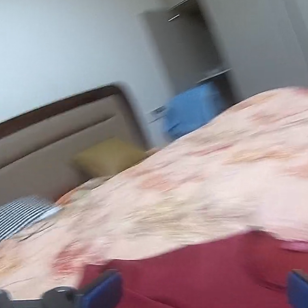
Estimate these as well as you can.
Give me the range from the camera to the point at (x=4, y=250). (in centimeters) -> about 82.2 centimeters
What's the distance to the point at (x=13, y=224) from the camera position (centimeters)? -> about 115.3 centimeters
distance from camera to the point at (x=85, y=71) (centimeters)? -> about 231.2 centimeters
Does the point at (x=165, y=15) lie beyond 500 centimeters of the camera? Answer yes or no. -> no
